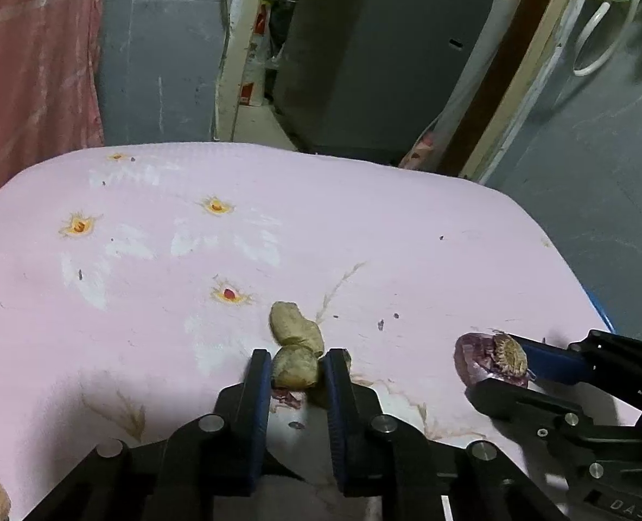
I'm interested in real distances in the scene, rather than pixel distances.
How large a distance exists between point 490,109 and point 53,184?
3.236 ft

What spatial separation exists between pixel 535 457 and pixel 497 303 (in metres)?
0.095

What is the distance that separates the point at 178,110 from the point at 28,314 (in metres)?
0.526

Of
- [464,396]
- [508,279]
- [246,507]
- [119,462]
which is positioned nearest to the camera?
[119,462]

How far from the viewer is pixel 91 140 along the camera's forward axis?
35.5 centimetres

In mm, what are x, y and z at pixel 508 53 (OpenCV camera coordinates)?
(531, -575, 680)

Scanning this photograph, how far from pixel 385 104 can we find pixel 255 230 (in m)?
1.059

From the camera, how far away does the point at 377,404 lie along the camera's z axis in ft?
0.295

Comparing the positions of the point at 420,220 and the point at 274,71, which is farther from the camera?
the point at 274,71

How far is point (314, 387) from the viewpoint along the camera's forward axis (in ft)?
0.369

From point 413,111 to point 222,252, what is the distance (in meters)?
1.160

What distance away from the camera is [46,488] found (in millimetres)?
54

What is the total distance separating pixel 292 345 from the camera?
0.399ft

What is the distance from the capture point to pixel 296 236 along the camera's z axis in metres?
0.166

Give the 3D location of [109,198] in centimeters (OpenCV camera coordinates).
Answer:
(-9.9, -3.1, 13.4)

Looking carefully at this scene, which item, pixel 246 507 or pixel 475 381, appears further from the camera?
pixel 475 381

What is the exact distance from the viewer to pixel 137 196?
0.462 feet

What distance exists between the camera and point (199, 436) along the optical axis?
0.226 feet

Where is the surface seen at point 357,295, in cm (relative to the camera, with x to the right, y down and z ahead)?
(1.8, 1.6, 15.7)

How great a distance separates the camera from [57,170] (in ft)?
0.461

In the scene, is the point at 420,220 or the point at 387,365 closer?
the point at 387,365

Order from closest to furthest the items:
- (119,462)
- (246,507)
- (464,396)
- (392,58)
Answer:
(119,462) < (246,507) < (464,396) < (392,58)

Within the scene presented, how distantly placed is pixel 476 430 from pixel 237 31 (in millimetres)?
588
